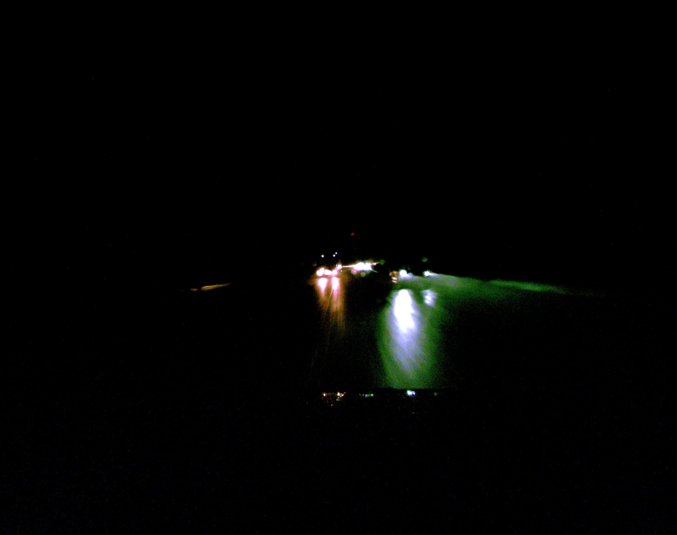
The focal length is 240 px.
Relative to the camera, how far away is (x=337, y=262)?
38.0 metres

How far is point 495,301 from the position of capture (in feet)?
33.9

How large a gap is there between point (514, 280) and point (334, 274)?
91.5 ft

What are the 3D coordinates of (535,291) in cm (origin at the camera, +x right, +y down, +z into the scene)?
(831, 91, 1013)

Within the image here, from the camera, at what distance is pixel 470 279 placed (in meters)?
15.2

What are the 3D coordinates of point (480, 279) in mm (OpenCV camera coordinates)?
(8318, 531, 14070)

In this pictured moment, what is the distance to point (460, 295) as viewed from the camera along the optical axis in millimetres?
12525

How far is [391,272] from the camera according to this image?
801 inches

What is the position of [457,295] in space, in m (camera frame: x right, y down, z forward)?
(6.20, 1.33, 12.50)

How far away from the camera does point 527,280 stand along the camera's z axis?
10711 mm

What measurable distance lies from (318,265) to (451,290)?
38744 mm

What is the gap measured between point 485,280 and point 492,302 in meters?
4.31

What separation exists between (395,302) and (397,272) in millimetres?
9556

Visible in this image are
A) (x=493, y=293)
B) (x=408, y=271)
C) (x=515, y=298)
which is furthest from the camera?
(x=408, y=271)

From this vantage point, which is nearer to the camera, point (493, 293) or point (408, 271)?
point (493, 293)

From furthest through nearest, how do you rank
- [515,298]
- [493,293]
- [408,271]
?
[408,271], [493,293], [515,298]

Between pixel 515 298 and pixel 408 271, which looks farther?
pixel 408 271

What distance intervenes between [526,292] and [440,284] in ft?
29.8

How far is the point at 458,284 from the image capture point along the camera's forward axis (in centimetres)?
1656

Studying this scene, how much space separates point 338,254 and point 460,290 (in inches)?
1110

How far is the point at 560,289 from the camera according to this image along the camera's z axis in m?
9.03

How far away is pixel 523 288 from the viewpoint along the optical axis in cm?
1072
